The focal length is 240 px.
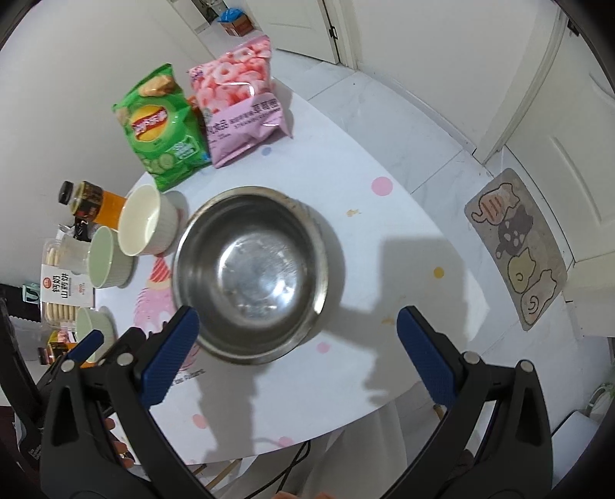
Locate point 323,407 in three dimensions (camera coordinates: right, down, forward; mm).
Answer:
(31, 190, 219)

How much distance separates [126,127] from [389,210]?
0.39 meters

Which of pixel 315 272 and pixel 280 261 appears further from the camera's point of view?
pixel 280 261

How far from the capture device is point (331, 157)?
10.99 inches

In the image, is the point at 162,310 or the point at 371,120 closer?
the point at 162,310

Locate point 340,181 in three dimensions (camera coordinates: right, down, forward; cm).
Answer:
(5.2, -7.0, 26.9)

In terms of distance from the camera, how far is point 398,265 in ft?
0.76

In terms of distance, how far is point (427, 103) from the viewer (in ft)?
2.92

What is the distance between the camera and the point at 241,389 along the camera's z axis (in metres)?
0.25

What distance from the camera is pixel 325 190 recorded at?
10.72 inches

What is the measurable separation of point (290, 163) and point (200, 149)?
0.447 ft

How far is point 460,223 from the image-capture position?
82.0 cm

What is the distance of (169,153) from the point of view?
0.29 meters

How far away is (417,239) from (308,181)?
14.4 cm

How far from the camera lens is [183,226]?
0.33m

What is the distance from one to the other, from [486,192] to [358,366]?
3.394 ft

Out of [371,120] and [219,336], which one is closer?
[219,336]

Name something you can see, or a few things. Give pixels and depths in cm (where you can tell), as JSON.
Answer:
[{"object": "pale green bowl", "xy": [108, 263]}, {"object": "large steel bowl", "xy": [254, 273], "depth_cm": 27.4}, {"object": "smaller green bowl", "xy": [92, 326]}, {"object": "cat-print floor mat", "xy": [519, 246]}, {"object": "cream bowl", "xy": [144, 221], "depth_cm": 34.5}]
